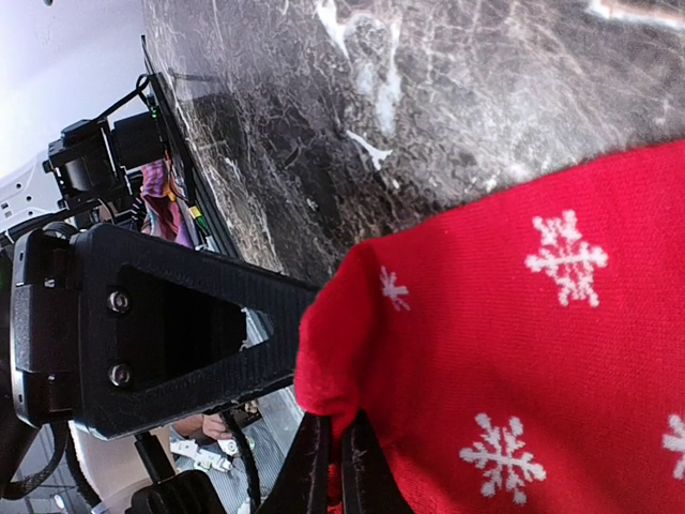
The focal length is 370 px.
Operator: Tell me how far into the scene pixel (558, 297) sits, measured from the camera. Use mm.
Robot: 53 mm
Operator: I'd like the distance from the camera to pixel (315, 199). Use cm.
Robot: 13 cm
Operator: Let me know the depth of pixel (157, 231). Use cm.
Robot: 61 cm
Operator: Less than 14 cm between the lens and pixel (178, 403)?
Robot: Yes
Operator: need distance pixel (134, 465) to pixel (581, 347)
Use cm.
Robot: 15 cm
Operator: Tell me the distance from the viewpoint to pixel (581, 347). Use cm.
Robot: 5 cm
